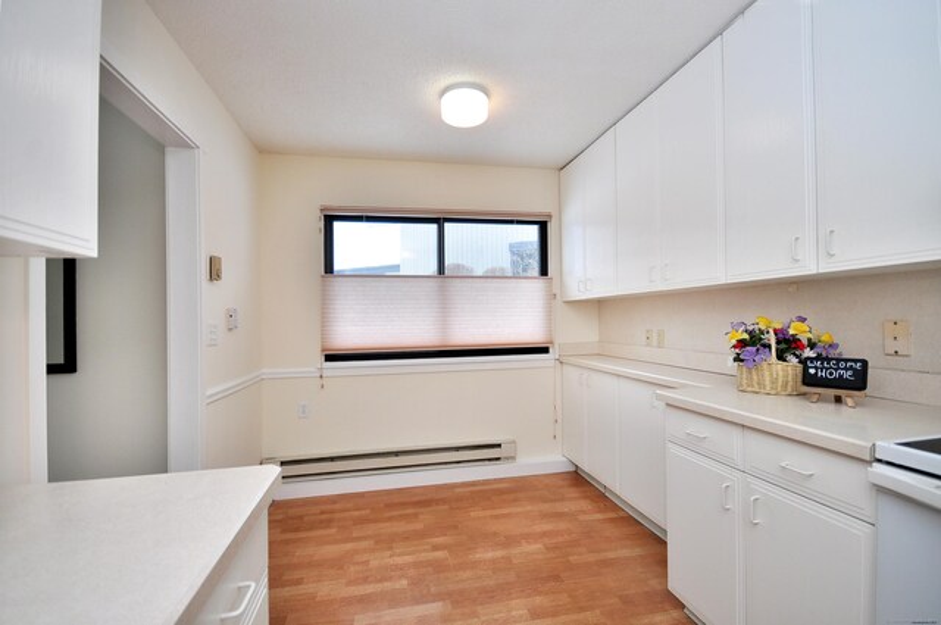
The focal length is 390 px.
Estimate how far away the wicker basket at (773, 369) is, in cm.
155.6
